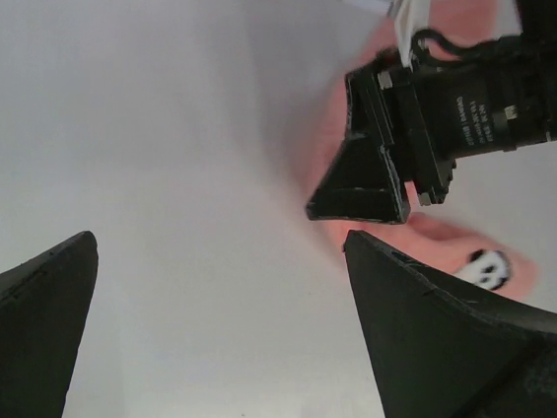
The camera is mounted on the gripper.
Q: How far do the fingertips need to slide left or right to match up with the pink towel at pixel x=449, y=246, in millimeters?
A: right by 220 millimeters
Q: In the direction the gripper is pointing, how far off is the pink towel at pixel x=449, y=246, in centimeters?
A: 13.6 centimeters
